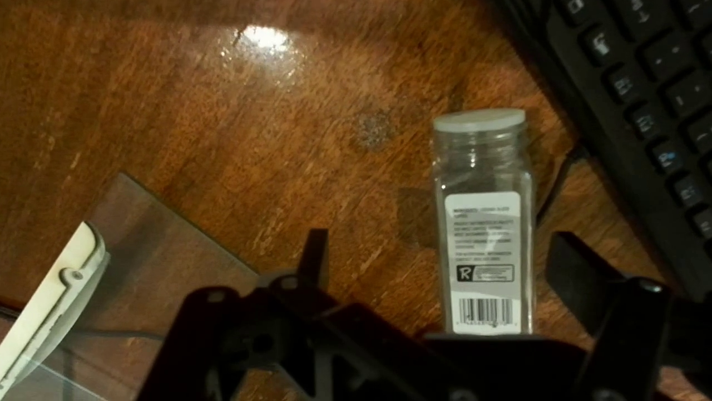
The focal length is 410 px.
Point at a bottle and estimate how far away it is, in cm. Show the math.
Location: (483, 180)
Endpoints: (438, 224), (534, 220)
Size in pixels = √((534 − 438)² + (224 − 220)²) = 96 px
Actual size ≈ 4.0 cm
Depth = focal length × actual size / size in pixels = 410 × 4.0 / 96 = 17.1 cm
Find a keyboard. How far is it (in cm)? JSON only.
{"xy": [619, 52], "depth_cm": 16.7}
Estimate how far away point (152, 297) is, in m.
0.270
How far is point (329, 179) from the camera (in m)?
0.226
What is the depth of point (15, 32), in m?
0.218
